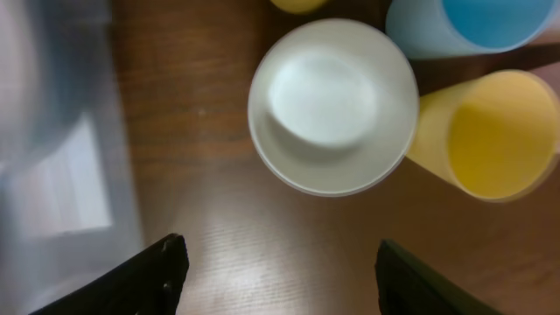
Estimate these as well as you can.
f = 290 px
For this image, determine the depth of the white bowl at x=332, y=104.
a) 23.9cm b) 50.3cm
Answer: a
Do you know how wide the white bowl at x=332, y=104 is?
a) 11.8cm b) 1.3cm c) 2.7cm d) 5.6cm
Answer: a
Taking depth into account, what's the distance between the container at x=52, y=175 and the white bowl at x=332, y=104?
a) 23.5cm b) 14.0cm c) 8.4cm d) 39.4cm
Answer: a
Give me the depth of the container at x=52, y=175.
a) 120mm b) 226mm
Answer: b
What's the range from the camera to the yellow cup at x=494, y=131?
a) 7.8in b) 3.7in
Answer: a
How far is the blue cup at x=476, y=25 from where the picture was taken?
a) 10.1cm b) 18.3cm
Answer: b
